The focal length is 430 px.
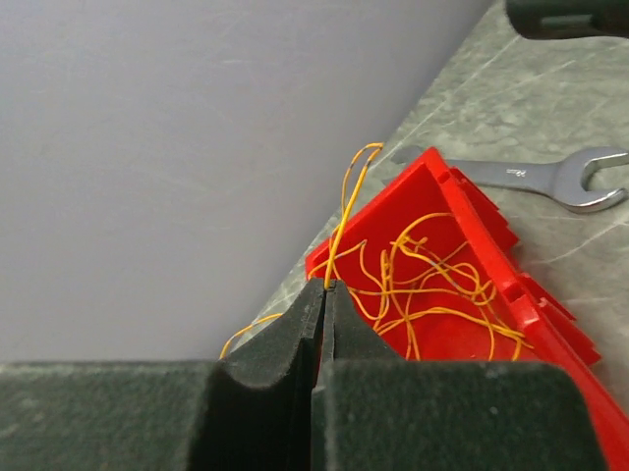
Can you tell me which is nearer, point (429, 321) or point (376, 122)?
point (429, 321)

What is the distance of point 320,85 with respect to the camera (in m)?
0.464

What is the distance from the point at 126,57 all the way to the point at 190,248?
20.2cm

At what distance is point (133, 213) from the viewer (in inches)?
17.96

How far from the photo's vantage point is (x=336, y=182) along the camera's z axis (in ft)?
1.672

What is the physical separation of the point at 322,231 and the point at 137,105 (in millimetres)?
223

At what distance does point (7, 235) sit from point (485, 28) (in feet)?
1.700

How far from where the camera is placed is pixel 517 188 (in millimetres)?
291

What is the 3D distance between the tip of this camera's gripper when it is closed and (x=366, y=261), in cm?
15.1

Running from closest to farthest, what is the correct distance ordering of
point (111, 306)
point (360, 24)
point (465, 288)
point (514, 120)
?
point (465, 288) < point (514, 120) < point (360, 24) < point (111, 306)

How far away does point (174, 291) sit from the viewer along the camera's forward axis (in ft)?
1.653

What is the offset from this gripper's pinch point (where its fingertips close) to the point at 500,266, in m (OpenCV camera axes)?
(0.074, -0.005, 0.026)

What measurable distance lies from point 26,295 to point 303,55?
0.379 meters

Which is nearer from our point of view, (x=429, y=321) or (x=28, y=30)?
(x=429, y=321)

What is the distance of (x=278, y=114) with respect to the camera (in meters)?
0.461

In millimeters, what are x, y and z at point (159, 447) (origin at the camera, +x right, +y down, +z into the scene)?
(-11, 15, 30)

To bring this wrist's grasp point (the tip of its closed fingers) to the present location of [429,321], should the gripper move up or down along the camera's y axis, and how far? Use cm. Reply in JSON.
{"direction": "down", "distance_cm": 4.0}

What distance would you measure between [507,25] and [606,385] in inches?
13.72

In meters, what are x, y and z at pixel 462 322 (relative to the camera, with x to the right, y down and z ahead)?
(0.094, 0.055, 0.264)

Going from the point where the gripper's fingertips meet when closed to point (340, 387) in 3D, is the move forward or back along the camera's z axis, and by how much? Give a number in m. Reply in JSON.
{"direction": "back", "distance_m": 0.117}

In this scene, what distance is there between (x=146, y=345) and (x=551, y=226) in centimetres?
45.7

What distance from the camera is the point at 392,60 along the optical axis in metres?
0.477

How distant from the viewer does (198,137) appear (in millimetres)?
447

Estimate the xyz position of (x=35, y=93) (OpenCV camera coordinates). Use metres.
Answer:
(-0.246, -0.126, 0.392)

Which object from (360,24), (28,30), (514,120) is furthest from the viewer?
(360,24)

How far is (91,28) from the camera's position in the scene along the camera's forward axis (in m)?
0.385

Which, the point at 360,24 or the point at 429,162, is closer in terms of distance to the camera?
the point at 429,162
